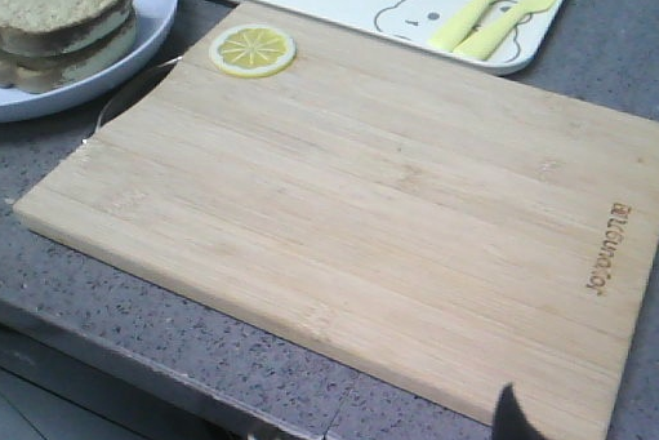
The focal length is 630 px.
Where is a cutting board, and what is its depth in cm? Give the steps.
Position in the image: (441, 223)
Endpoints: (151, 93), (639, 300)
Size in the image = √((639 - 151)² + (300 - 93)²) = 530 px
Real size ≈ 31.6 cm
Distance = focal length · real size / size in the image = 630 · 31.6 / 530 = 37.6 cm
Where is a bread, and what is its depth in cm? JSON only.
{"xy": [23, 26], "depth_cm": 39.6}
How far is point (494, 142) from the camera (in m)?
0.391
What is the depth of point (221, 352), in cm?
31.7
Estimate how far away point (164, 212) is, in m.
0.349
